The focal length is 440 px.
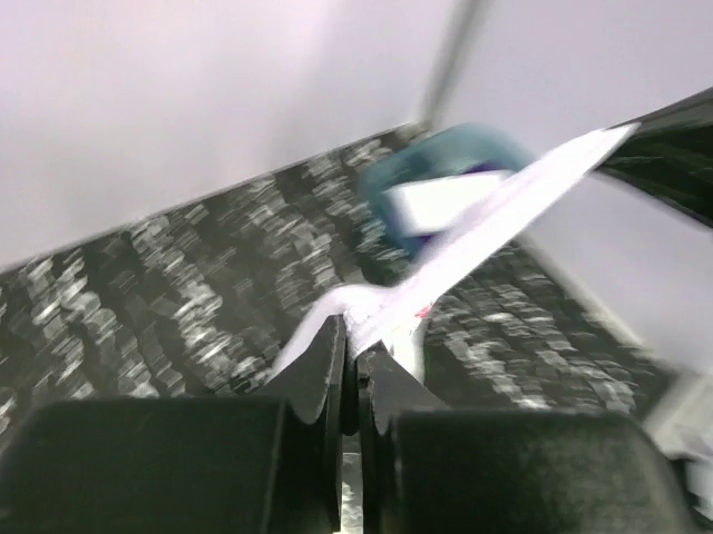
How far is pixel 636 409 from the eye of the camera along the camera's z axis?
0.702m

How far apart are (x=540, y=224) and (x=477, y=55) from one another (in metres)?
0.361

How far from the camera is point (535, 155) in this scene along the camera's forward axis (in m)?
0.849

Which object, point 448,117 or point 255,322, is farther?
point 448,117

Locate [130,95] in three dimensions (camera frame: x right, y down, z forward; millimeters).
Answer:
(-295, -229, 558)

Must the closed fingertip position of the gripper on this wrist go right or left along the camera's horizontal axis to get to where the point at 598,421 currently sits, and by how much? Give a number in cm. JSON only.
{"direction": "right", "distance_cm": 2.1}

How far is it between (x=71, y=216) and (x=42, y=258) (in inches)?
3.22

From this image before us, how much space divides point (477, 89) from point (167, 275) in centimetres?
69.3

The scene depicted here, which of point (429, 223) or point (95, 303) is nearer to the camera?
point (95, 303)

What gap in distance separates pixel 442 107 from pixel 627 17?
397mm

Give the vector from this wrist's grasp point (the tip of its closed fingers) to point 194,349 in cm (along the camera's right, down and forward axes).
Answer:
(-23.2, 9.4, 47.0)

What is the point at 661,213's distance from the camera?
2.327 feet

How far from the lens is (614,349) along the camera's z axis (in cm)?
76.0

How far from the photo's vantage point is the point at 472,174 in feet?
2.951

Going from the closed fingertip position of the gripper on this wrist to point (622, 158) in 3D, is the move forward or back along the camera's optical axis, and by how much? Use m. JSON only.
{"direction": "forward", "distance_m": 0.081}

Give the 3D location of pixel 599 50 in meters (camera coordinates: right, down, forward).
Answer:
(0.384, -0.351, 0.683)

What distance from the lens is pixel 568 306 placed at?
795 mm

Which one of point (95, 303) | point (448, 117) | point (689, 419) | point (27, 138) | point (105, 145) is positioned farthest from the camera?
point (448, 117)

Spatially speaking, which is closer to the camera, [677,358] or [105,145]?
[105,145]

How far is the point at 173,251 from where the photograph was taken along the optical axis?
702 millimetres

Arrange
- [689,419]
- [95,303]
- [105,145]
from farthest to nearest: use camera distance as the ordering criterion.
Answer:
1. [689,419]
2. [95,303]
3. [105,145]

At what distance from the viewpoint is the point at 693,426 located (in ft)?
2.298

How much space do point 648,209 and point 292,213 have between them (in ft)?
2.010

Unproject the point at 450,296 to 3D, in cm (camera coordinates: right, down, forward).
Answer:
(16.1, 4.4, 75.7)

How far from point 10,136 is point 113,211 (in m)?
0.189

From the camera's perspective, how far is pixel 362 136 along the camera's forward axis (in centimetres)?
95.1

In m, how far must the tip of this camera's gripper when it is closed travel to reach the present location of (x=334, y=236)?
0.639
